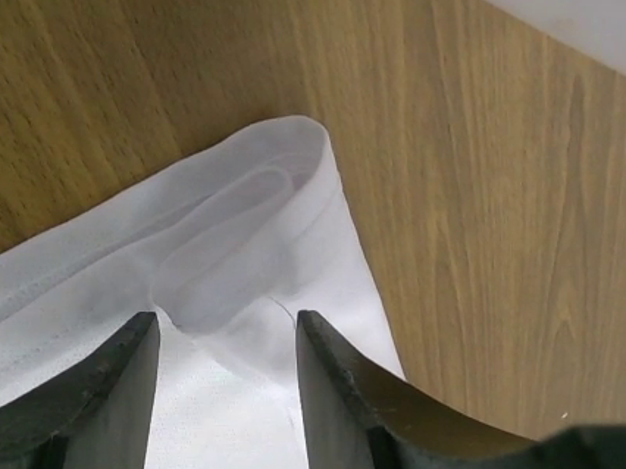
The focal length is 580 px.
Q: how far do the fingers have to go forward to get to the cloth near (237, 238)
A: 1.9 cm
Q: Sideways adjustment for the cloth near (237, 238)?
A: Right 0.4 cm
